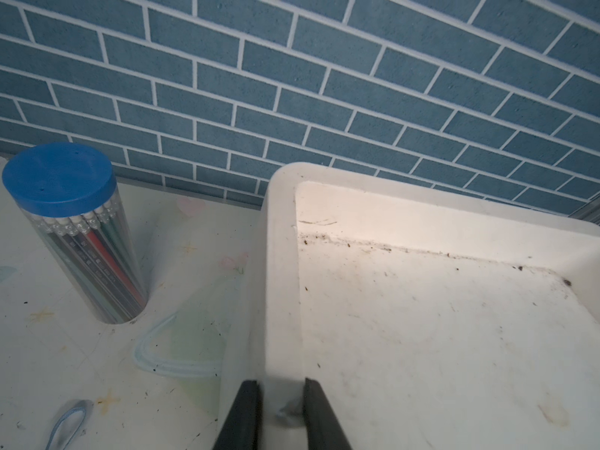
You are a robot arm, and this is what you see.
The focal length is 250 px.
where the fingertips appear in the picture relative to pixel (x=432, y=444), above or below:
Above.
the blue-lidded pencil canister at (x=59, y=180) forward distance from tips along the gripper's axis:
13 centimetres.
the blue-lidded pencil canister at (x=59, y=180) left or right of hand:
Left.
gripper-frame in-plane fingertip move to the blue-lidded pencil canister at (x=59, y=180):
17 centimetres to the left and 4 centimetres up.
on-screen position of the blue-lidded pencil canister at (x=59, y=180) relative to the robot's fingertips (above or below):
Above.
